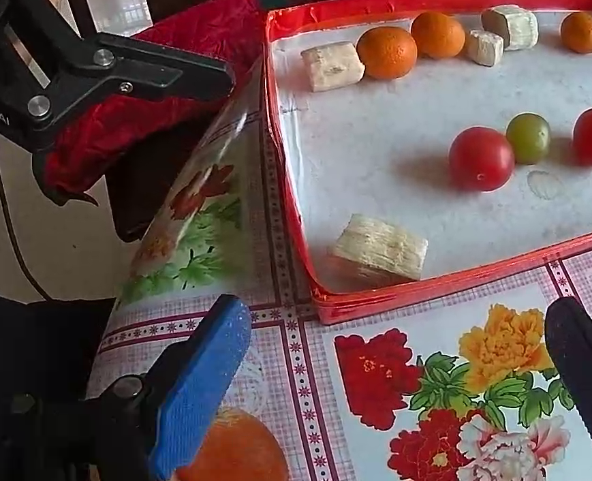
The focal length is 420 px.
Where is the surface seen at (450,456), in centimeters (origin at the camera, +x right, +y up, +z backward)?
(5.3, -8.5, -13.7)

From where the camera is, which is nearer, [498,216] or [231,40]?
[498,216]

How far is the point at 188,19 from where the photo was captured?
24.87 inches

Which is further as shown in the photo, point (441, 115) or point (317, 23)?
point (317, 23)

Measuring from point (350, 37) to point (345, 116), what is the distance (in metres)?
0.076

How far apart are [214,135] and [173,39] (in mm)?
462

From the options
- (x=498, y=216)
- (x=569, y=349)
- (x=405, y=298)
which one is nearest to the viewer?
(x=569, y=349)

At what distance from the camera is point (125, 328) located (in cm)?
18.5

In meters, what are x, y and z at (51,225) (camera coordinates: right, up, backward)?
(-0.799, 0.018, -1.190)

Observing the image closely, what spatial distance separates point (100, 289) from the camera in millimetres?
1059

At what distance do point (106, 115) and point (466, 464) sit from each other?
0.567m

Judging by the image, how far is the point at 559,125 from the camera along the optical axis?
0.682 ft

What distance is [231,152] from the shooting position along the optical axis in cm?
23.0

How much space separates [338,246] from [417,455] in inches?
3.41

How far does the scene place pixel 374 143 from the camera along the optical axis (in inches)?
8.50

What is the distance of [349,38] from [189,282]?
7.50 inches

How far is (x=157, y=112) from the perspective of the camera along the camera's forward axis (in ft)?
1.771

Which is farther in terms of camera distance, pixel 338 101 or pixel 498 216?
pixel 338 101

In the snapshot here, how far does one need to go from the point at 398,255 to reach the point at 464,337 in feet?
0.152

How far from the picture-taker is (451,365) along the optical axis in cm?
15.6

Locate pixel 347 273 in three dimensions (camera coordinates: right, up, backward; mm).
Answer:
(21, -14, -176)

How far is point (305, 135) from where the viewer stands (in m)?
0.224

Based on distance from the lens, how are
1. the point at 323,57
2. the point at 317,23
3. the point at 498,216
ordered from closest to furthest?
the point at 498,216 < the point at 323,57 < the point at 317,23
